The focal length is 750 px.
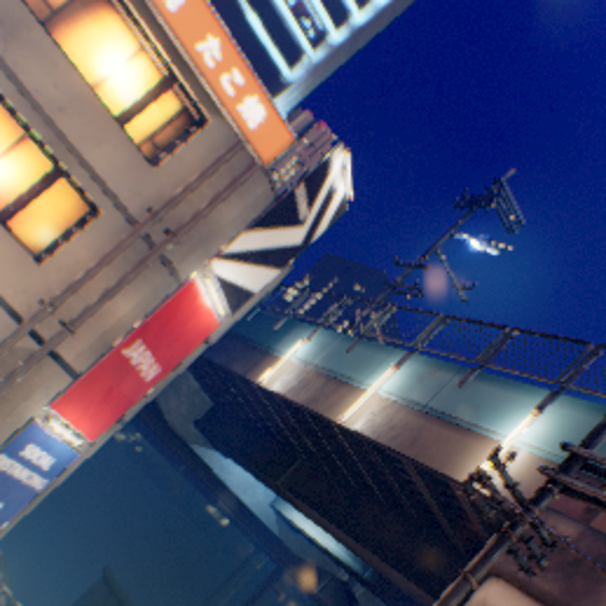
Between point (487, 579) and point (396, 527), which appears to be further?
point (396, 527)

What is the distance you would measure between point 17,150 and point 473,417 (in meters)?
10.4

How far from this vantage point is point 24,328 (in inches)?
598

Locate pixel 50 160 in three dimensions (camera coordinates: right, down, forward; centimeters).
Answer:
(-491, -259, 1615)

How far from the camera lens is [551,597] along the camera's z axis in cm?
928

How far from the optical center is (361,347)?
66.7 ft

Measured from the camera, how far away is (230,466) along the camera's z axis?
32.8 m

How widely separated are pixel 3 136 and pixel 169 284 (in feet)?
13.4

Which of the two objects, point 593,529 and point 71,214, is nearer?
point 593,529

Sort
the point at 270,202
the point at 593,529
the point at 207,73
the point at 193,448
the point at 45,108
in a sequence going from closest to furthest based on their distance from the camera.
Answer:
the point at 593,529
the point at 45,108
the point at 207,73
the point at 270,202
the point at 193,448

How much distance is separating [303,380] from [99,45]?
9295mm

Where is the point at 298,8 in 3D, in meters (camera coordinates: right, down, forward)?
(0.04, -16.24, 47.64)

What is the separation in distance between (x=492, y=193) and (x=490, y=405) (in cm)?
1191

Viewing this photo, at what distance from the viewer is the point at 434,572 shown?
16763 millimetres

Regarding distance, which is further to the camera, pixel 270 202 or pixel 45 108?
pixel 270 202

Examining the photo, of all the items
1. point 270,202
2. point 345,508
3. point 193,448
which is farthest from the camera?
point 193,448

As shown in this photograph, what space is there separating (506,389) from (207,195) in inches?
298

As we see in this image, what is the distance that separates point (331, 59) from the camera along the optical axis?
48.8m

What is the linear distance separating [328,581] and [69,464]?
22899 mm

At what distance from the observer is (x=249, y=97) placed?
55.9ft

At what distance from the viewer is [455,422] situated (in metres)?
15.2

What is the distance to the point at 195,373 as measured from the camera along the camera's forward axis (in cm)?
3190

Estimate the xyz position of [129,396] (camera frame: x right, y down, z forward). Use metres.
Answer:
(-4.12, 2.42, 18.38)
